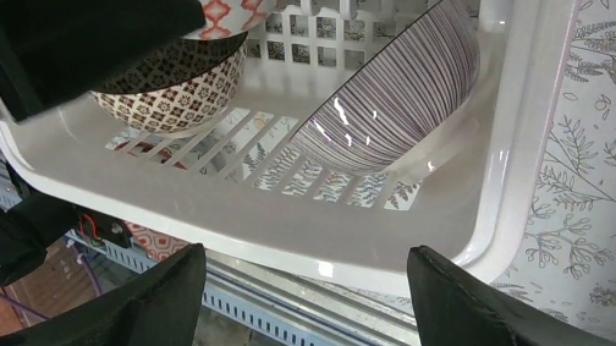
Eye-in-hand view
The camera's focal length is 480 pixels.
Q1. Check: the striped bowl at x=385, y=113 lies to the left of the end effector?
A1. No.

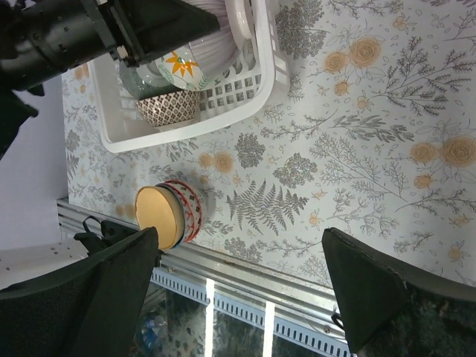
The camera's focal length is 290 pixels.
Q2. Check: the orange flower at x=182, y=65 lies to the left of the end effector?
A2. Yes.

